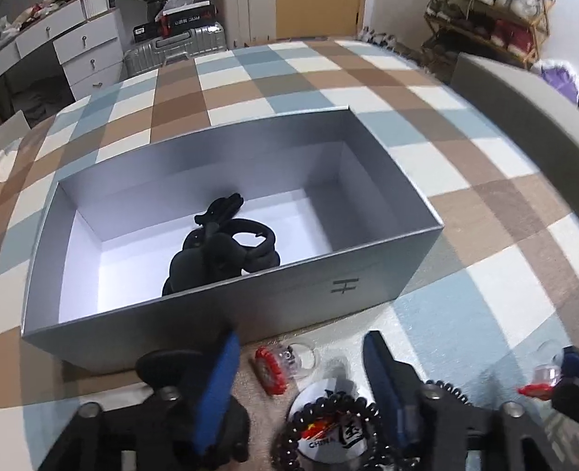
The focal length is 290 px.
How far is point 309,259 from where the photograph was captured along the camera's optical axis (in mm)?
93

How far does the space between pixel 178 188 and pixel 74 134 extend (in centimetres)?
27.7

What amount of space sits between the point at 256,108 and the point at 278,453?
29.0 centimetres

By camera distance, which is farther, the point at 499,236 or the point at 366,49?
the point at 366,49

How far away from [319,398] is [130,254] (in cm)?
14.5

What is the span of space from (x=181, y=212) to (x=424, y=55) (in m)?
1.792

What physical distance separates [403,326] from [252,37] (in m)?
1.626

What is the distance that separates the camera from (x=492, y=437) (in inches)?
1.98

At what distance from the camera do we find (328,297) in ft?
0.396

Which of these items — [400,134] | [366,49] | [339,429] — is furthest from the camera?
[366,49]

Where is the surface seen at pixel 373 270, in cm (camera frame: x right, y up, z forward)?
(3.4, -1.4, 11.3)

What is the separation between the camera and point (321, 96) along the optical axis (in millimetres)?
294

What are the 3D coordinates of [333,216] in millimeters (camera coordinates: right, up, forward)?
(28, 13, 185)

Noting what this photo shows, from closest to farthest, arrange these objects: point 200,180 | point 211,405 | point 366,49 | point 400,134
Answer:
point 211,405
point 200,180
point 400,134
point 366,49

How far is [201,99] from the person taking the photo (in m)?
0.300

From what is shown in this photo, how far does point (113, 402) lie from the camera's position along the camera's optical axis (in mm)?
115

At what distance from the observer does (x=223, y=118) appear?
269 millimetres

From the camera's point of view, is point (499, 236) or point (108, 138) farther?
point (108, 138)

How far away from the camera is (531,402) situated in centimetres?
10.5

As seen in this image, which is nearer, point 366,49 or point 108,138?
point 108,138

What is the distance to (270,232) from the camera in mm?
128

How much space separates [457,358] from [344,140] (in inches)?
5.73

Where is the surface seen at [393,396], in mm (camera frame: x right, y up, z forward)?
(31, -48, 73)
